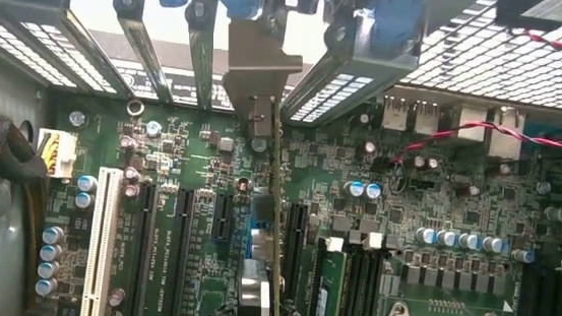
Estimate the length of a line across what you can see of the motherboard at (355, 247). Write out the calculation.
True size ≈ 27.5 cm
Endpoints: (43, 237), (533, 254)
Size in the image = √((533 - 43)² + (254 - 237)²) = 490 px
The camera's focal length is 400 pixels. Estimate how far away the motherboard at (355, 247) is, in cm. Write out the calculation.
Depth = focal length · true size / size in the image = 400 · 27.5 / 490 = 22.4 cm
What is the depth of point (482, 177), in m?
0.231
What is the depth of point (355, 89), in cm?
14.5
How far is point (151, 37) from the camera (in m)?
0.127
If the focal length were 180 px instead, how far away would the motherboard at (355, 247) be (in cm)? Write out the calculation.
Depth = focal length · true size / size in the image = 180 · 27.5 / 490 = 10.1 cm
